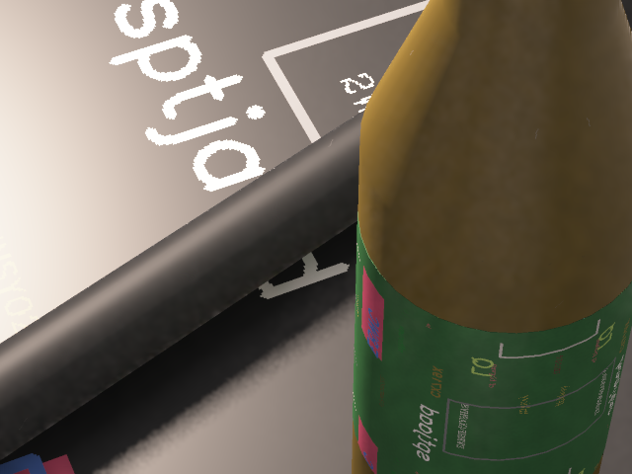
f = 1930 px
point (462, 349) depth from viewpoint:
38.3cm.
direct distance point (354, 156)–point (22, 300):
9.8cm.
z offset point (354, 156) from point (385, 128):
15.8cm.
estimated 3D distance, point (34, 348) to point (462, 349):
14.2cm.
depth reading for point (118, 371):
49.3cm.
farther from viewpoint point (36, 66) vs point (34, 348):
Point (36, 66).
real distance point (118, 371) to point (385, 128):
15.3cm.
